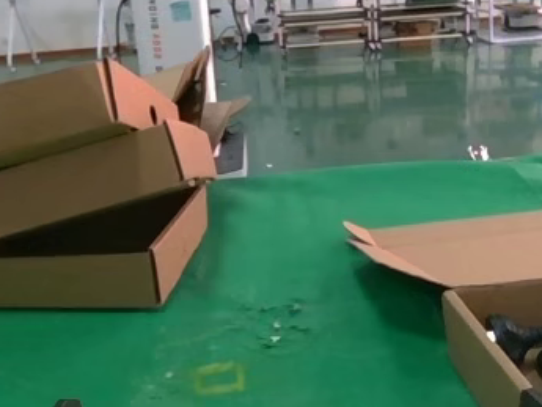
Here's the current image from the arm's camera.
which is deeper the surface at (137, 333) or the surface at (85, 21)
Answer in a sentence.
The surface at (85, 21) is the farther one.
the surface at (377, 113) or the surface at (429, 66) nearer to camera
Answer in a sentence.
The surface at (377, 113) sits closer.
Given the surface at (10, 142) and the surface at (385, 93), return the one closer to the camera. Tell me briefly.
The surface at (10, 142).
